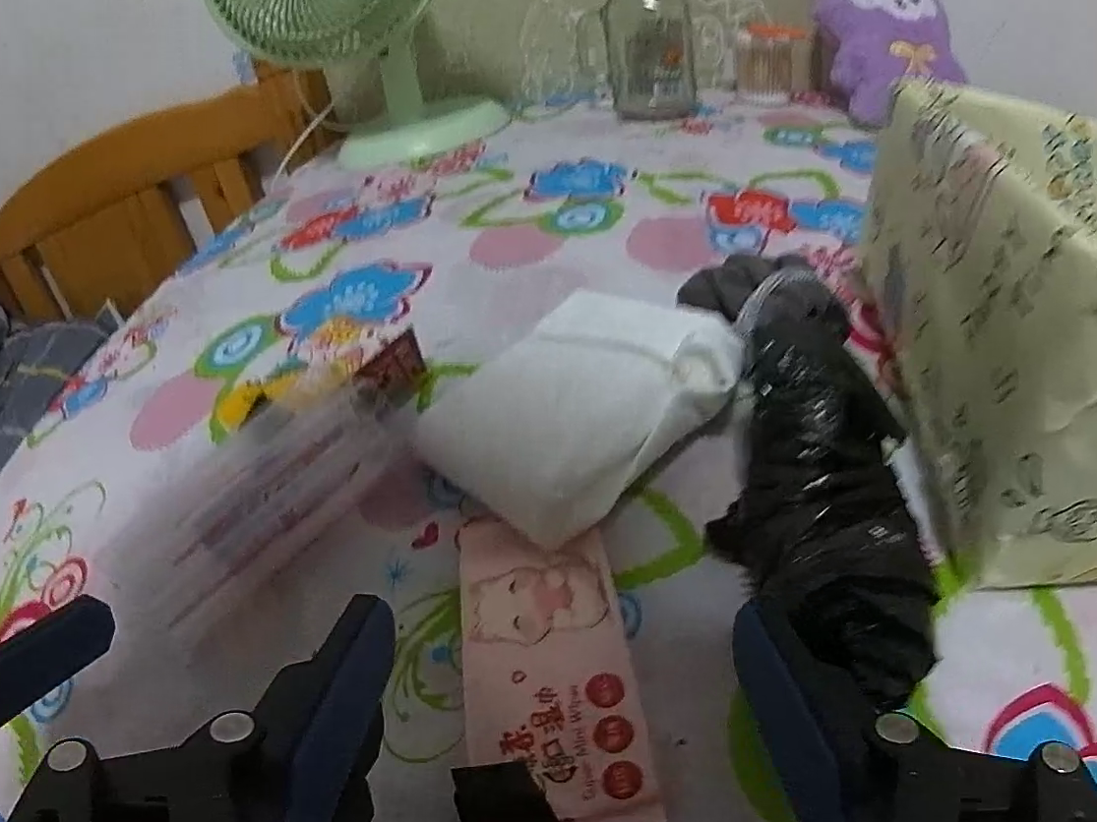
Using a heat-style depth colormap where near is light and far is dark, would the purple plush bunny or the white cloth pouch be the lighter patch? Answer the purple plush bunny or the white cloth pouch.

The white cloth pouch

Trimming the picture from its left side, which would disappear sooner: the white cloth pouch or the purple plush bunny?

The white cloth pouch

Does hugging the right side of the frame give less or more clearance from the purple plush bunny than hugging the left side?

Less

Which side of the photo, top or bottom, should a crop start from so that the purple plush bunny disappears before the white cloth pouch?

Top

